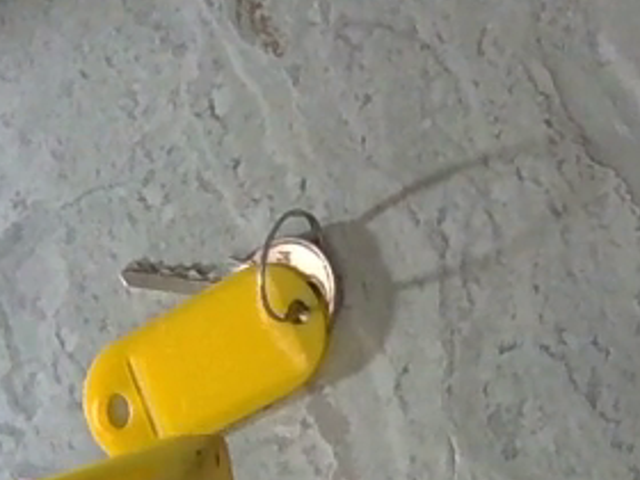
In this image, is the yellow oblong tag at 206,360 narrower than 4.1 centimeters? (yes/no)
yes
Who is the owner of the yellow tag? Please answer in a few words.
The photo cannot tell.
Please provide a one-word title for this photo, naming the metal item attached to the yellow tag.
Key
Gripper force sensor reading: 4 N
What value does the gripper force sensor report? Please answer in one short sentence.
The gripper force sensor reports 4 N.
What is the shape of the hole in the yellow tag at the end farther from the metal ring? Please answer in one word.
Oval
